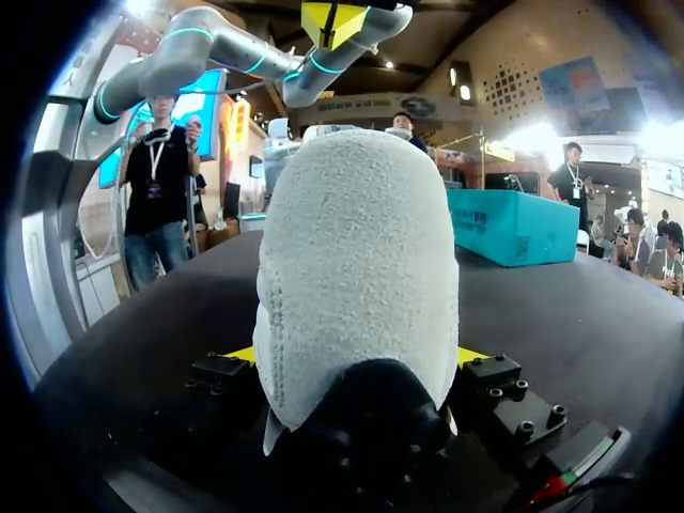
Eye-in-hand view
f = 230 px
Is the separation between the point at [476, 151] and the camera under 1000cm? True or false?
True

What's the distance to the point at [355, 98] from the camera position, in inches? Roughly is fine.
208in

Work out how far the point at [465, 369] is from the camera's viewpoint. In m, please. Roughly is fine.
0.07m

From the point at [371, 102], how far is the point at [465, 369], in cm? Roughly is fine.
704cm

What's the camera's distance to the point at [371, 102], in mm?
5296mm

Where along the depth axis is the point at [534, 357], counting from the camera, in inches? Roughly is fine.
5in

